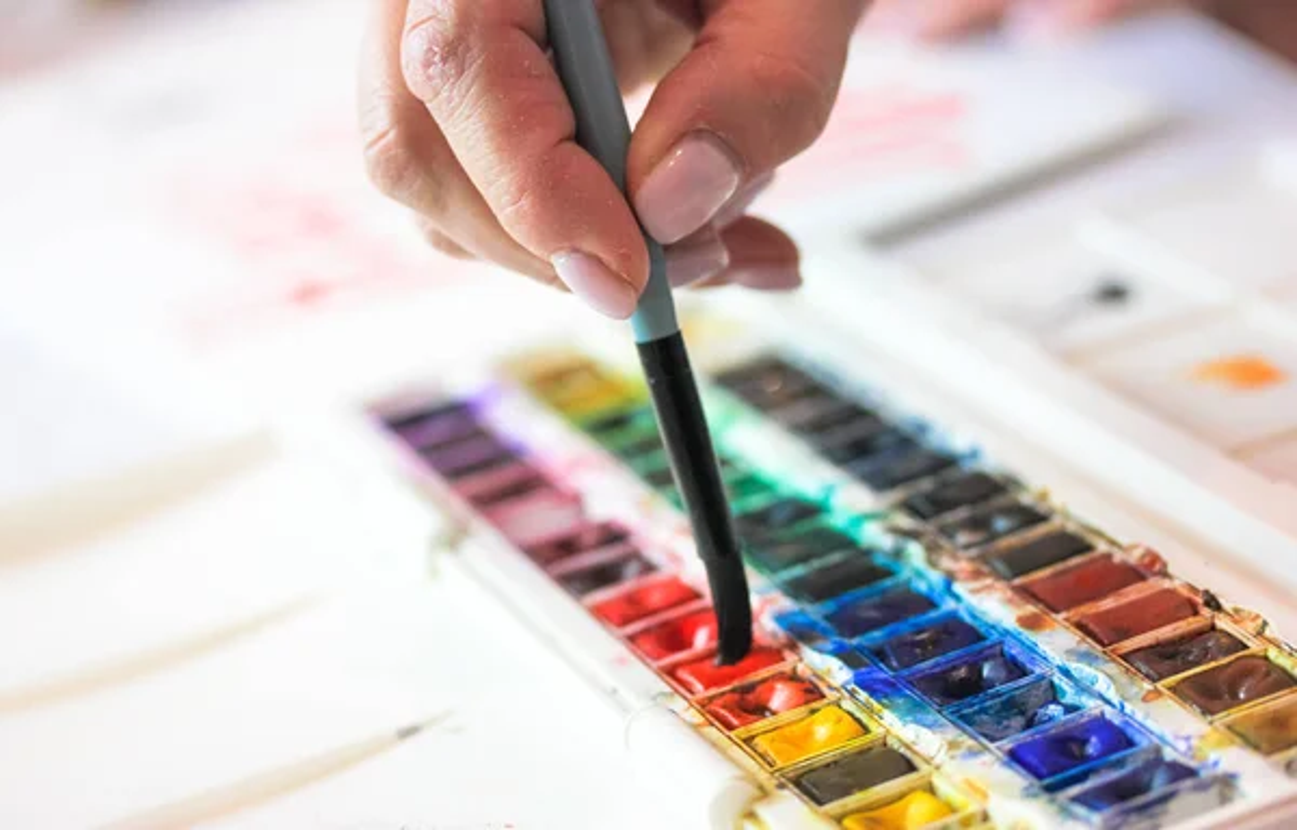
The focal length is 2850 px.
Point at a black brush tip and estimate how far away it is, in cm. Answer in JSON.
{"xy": [731, 610], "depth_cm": 37.6}
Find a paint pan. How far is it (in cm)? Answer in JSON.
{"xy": [1023, 710], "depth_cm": 35.6}
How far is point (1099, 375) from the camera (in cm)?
43.3
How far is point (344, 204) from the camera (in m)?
0.54
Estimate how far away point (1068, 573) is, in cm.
38.1
